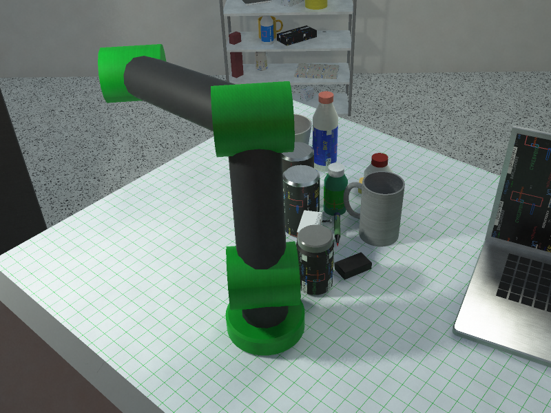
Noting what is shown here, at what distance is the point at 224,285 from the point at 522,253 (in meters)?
0.513

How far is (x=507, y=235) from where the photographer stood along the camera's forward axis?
1.038 meters

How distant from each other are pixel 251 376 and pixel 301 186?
33.5 centimetres

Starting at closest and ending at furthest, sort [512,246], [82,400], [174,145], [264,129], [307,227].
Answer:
[82,400]
[264,129]
[307,227]
[512,246]
[174,145]

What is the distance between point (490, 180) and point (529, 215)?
0.761 feet

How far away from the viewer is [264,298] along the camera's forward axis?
83.0 centimetres

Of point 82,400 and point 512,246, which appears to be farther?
point 512,246

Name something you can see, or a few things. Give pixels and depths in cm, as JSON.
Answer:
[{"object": "jar", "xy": [315, 259], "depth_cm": 92.6}, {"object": "bottle", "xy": [335, 189], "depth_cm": 111.1}, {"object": "mug", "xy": [378, 207], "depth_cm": 102.2}, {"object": "can", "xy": [299, 195], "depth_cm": 103.5}]

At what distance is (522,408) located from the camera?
2.630 feet

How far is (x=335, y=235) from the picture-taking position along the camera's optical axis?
1.086m

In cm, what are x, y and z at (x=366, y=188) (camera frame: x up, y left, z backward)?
(3.1, -15.4, -102.1)

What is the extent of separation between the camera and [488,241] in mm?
1056

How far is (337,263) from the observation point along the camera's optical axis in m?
1.016

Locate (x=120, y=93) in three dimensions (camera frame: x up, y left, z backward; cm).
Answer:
(18.5, 25.5, -98.3)

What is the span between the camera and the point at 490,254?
3.378 ft

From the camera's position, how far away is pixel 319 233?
939mm

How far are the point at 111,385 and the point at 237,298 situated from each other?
374 mm

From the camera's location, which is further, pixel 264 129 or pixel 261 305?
pixel 261 305
